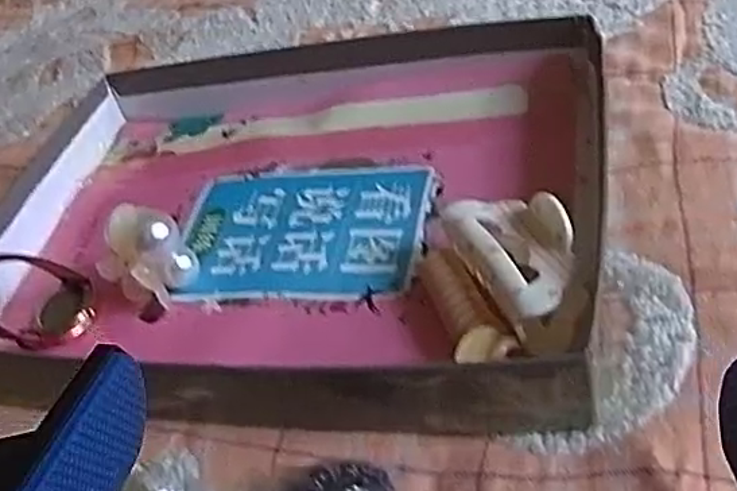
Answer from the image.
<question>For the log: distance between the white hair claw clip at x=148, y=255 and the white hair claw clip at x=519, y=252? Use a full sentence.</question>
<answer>A string stretched from the white hair claw clip at x=148, y=255 to the white hair claw clip at x=519, y=252 would measure 160 millimetres.</answer>
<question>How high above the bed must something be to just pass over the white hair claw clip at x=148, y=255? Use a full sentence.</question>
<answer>The top of the white hair claw clip at x=148, y=255 is 41 millimetres above the bed.</answer>
